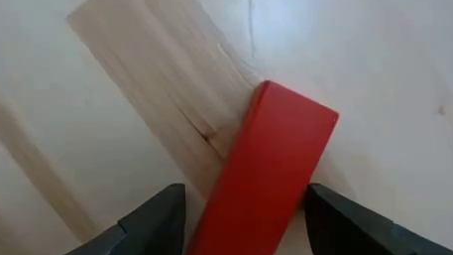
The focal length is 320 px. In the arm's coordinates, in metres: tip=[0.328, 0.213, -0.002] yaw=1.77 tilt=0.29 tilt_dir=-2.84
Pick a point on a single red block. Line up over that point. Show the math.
Single red block: at (260, 201)
Going straight down, the gripper lands at: (243, 196)
Offset right in the image ≈ 0.004 m
Offset up in the image ≈ 0.001 m
Image right, in the arm's axes = (cos(yaw), sin(yaw)) = (cos(1.77), sin(1.77)) = (-0.198, 0.980)
Image up, in the arm's axes = (-sin(yaw), cos(yaw)) = (-0.980, -0.198)
Move = offset right × image right + offset up × image up = 0.004 × (-0.198, 0.980) + 0.001 × (-0.980, -0.198) = (-0.002, 0.004) m
Target = tip + move = (0.328, 0.213) + (-0.002, 0.004) = (0.326, 0.217) m
Length of the move = √((-0.002)² + 0.004²) = 0.004 m
Lined up already (within 0.02 m)? 0.004 < 0.02, so yes
